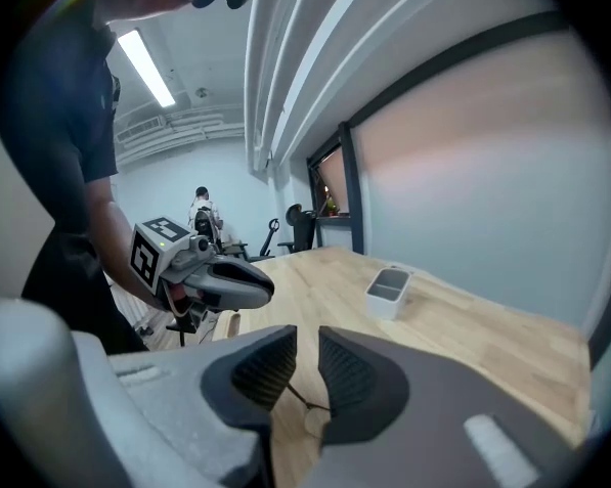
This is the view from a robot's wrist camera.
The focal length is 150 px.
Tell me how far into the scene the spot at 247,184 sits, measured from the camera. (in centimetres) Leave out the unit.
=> 276.5
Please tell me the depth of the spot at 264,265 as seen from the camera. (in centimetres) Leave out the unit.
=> 98.5
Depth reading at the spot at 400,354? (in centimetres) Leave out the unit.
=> 6.0
